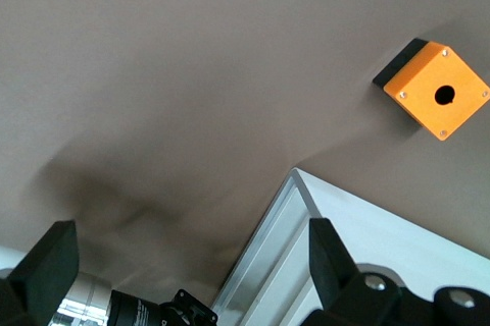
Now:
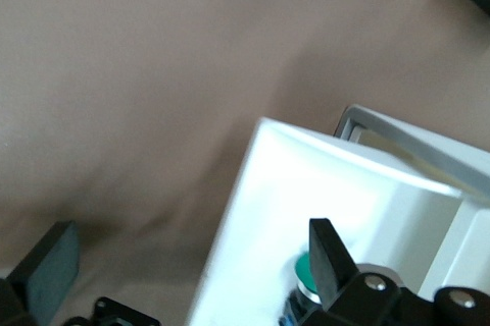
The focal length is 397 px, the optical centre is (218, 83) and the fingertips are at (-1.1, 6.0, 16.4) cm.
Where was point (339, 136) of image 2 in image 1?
[280, 191]
